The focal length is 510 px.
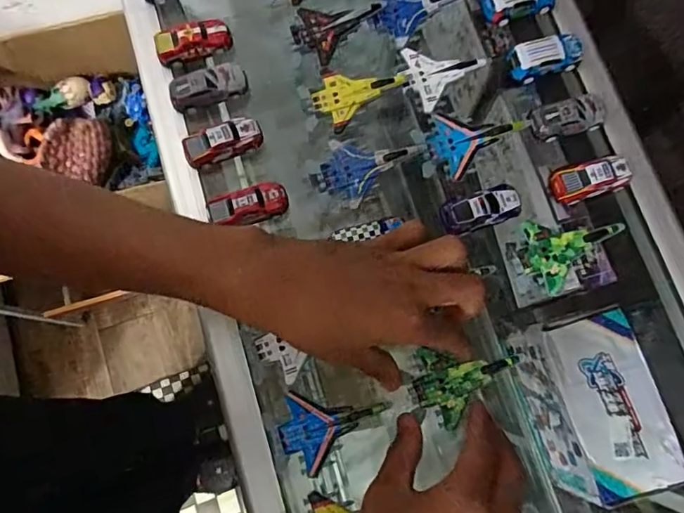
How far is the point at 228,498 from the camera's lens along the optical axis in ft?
4.52

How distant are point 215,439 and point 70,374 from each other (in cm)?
42.6

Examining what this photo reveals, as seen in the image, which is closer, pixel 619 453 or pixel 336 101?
pixel 336 101

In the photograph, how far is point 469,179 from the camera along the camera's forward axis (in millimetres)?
414

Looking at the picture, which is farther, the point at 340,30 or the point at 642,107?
the point at 642,107

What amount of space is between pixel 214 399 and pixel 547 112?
1198 mm

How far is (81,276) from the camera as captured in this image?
0.31 meters

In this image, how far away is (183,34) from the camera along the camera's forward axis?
0.43 m

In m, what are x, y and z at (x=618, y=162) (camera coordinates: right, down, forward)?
(0.224, -0.076, 0.414)

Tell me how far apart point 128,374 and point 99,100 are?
839 millimetres

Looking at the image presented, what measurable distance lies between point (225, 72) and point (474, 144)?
0.21 meters

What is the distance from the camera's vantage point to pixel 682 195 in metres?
0.71

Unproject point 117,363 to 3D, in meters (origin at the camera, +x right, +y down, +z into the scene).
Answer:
(-0.619, 0.295, 1.410)

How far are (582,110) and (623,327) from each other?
0.758 feet

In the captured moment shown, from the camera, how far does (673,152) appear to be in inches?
27.74

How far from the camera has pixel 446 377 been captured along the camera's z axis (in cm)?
37.3

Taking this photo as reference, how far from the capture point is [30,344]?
136.3cm

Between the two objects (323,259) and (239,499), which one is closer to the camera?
(323,259)

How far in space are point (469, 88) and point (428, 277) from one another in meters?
0.40

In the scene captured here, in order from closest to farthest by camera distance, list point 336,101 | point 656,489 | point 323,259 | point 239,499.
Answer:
point 323,259 < point 336,101 < point 656,489 < point 239,499

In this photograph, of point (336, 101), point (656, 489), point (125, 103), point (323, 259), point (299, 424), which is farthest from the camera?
point (125, 103)

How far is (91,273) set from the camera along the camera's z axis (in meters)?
0.31

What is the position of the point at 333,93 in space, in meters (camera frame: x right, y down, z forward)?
(-0.007, -0.135, 0.422)
